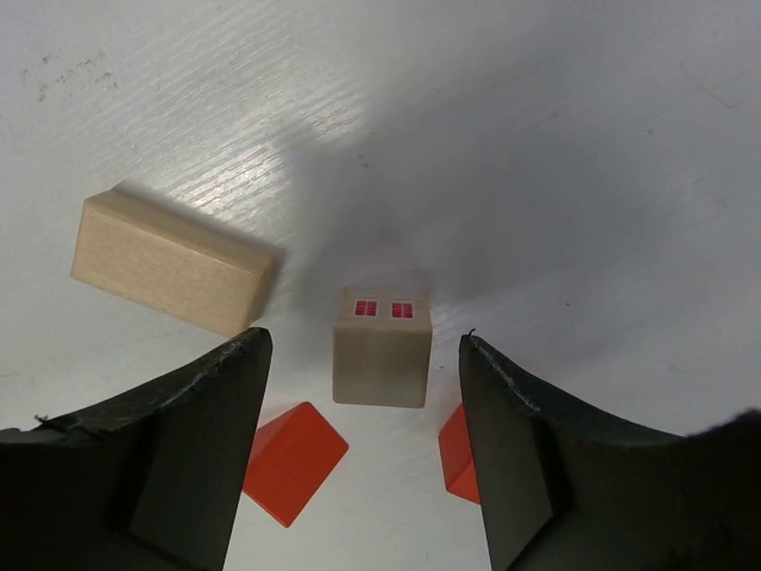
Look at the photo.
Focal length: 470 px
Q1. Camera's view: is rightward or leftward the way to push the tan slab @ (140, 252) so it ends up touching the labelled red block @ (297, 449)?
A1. Rightward.

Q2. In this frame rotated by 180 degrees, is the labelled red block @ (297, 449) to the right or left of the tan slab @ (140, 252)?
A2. Left.

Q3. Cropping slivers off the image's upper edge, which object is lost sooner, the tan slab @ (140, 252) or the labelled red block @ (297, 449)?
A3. The tan slab.

